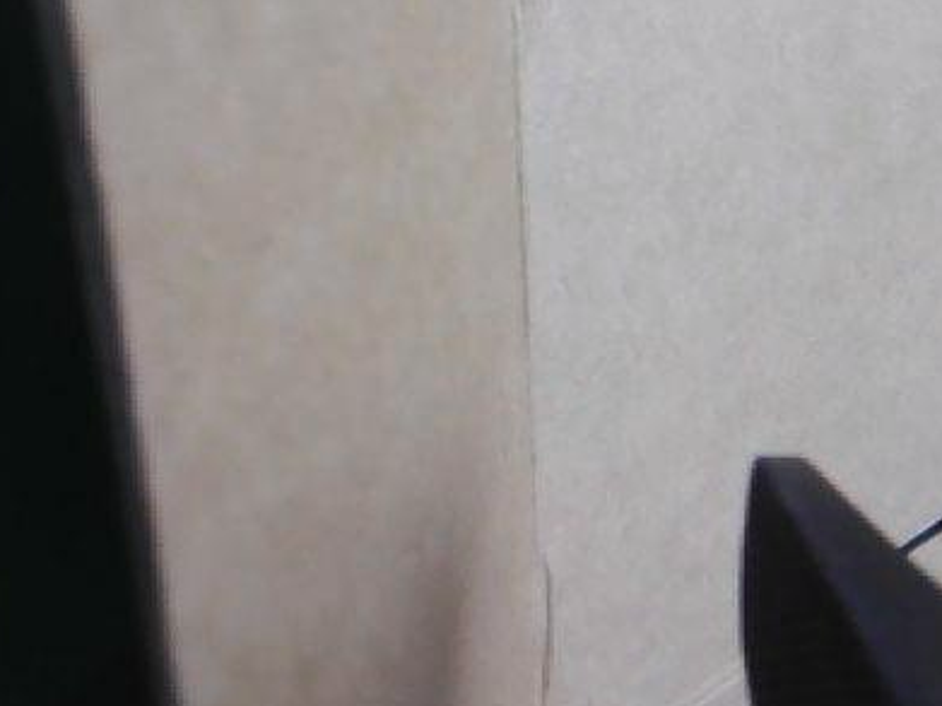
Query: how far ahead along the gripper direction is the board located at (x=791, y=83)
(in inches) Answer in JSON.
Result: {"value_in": 3.9}
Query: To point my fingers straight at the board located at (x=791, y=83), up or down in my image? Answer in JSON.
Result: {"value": "up"}
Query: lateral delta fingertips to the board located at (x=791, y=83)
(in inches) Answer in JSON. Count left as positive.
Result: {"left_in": -1.7}
